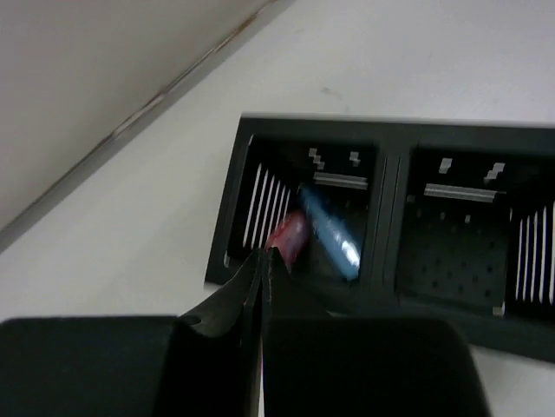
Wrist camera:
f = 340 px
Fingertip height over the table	6.6 inches
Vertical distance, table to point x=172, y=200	0.0 inches
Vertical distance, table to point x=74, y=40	4.4 inches
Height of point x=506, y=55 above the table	0.0 inches
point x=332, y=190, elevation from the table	1.3 inches
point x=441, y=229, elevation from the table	0.8 inches
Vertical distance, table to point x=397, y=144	5.2 inches
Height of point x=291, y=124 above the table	5.2 inches
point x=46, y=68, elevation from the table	4.3 inches
